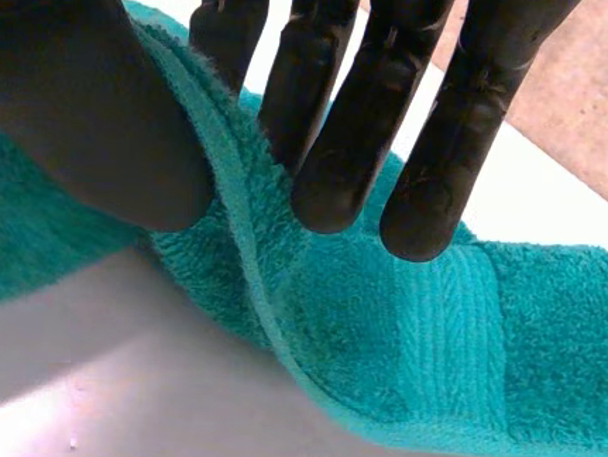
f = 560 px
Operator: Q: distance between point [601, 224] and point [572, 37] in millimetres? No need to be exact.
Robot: 202
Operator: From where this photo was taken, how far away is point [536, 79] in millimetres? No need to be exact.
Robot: 646
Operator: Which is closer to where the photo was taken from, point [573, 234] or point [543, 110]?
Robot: point [573, 234]
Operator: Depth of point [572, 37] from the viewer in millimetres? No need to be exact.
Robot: 619
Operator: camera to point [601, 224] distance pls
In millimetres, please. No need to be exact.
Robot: 579
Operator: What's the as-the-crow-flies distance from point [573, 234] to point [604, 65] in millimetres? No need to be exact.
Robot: 201
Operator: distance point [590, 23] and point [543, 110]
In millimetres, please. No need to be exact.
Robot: 95
